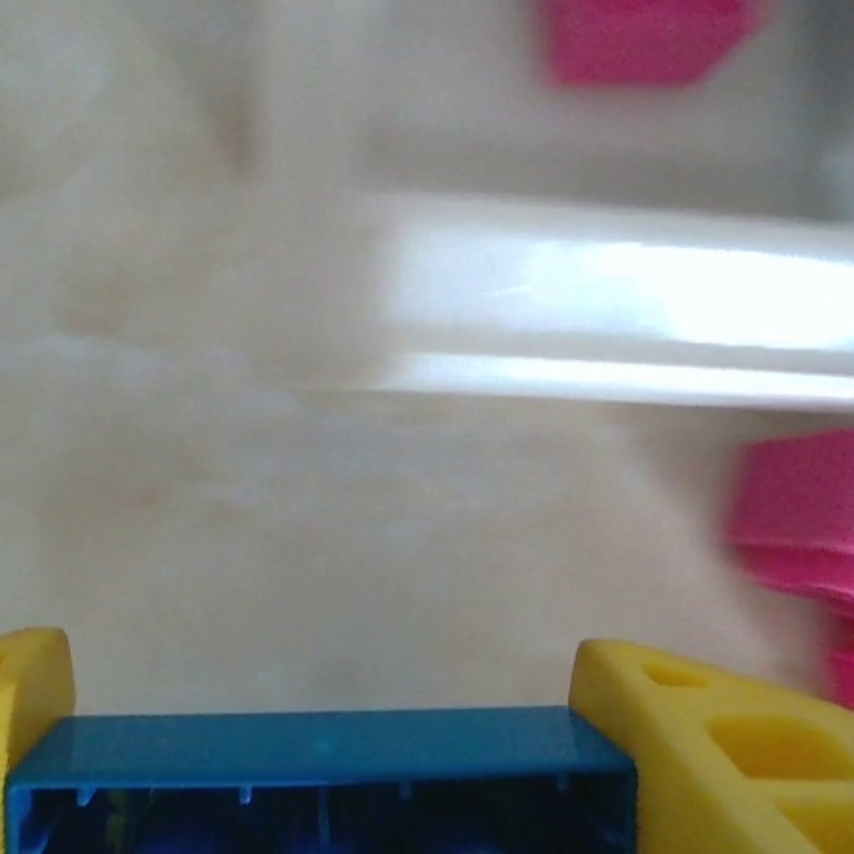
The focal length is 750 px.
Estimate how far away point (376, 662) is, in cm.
12.5
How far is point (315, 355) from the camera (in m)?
0.131
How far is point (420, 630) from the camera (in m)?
0.126
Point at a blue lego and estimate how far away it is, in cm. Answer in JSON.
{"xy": [492, 778], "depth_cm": 7.1}
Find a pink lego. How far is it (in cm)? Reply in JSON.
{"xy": [641, 10], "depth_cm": 12.5}
